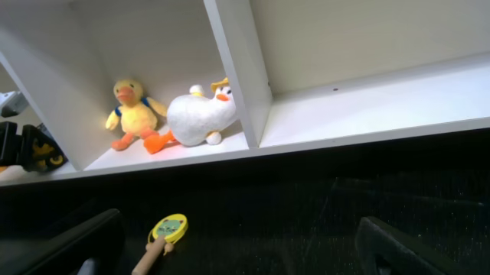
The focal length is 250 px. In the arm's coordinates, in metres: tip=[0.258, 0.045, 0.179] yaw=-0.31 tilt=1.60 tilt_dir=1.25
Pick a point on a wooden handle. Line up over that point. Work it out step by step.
Wooden handle: pixel (154, 252)
Going straight down, the gripper lands: below the image
Error right in the image ≈ -0.166 m
Error up in the image ≈ 0.140 m
Image right, in the arm's axes = (cos(yaw), sin(yaw)) = (cos(-0.31), sin(-0.31)) = (0.952, -0.305)
Image up, in the arm's axes = (-sin(yaw), cos(yaw)) = (0.305, 0.952)
Move = error right × image right + error up × image up = -0.166 × (0.952, -0.305) + 0.140 × (0.305, 0.952) = (-0.115, 0.184) m
New position = tip + move = (0.258, 0.045) + (-0.115, 0.184) = (0.143, 0.229) m
Distance to move = √((-0.115)² + 0.184²) = 0.217 m
Lined up before moving (within 0.02 m)? 0.217 ≥ 0.02, so no
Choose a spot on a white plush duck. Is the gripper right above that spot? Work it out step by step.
White plush duck: pixel (200, 115)
Going straight down, the gripper lands: below the image
Error right in the image ≈ -0.078 m
Error up in the image ≈ 0.252 m
Image right, in the arm's axes = (cos(yaw), sin(yaw)) = (cos(-0.31), sin(-0.31)) = (0.952, -0.305)
Image up, in the arm's axes = (-sin(yaw), cos(yaw)) = (0.305, 0.952)
Move = error right × image right + error up × image up = -0.078 × (0.952, -0.305) + 0.252 × (0.305, 0.952) = (0.003, 0.264) m
New position = tip + move = (0.258, 0.045) + (0.003, 0.264) = (0.261, 0.309) m
Distance to move = √(0.003² + 0.264²) = 0.264 m
Lined up (within 0.02 m)? 0.264 ≥ 0.02, so no
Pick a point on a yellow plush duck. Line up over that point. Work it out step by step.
Yellow plush duck: pixel (135, 114)
Going straight down, the gripper lands: below the image
Error right in the image ≈ -0.224 m
Error up in the image ≈ 0.354 m
Image right, in the arm's axes = (cos(yaw), sin(yaw)) = (cos(-0.31), sin(-0.31)) = (0.952, -0.305)
Image up, in the arm's axes = (-sin(yaw), cos(yaw)) = (0.305, 0.952)
Move = error right × image right + error up × image up = -0.224 × (0.952, -0.305) + 0.354 × (0.305, 0.952) = (-0.105, 0.405) m
New position = tip + move = (0.258, 0.045) + (-0.105, 0.405) = (0.153, 0.450) m
Distance to move = √((-0.105)² + 0.405²) = 0.418 m
Lined up before moving (within 0.02 m)? 0.418 ≥ 0.02, so no
